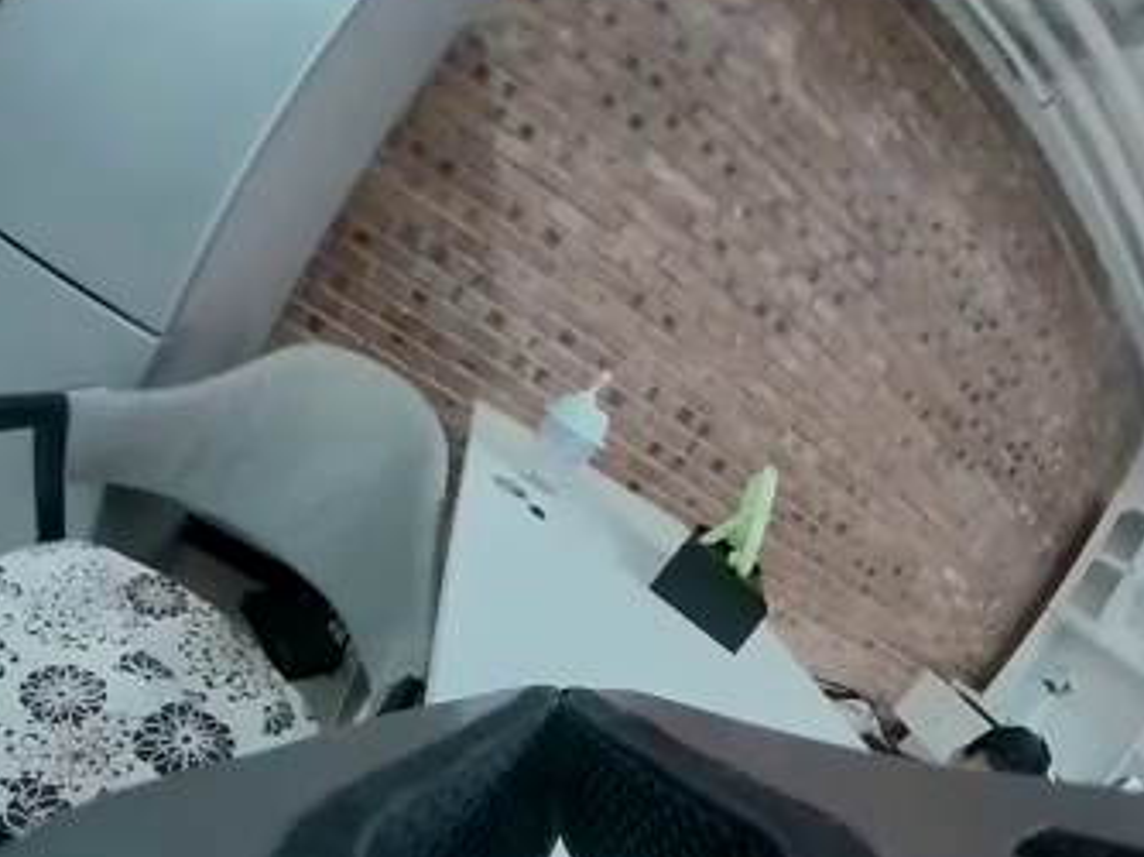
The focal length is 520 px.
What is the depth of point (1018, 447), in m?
1.628
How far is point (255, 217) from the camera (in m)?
0.638
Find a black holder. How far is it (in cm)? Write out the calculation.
Location: (700, 584)
Endpoints: (676, 556), (758, 624)
Span in the image = sqrt((758 - 676)^2 + (624 - 556)^2) = 107 px
Actual span ≈ 13.9 cm
Depth = focal length * actual span / span in the image = 520 * 13.9 / 107 = 67.6 cm
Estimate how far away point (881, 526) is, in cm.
159.8
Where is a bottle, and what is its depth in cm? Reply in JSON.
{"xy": [570, 440], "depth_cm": 76.6}
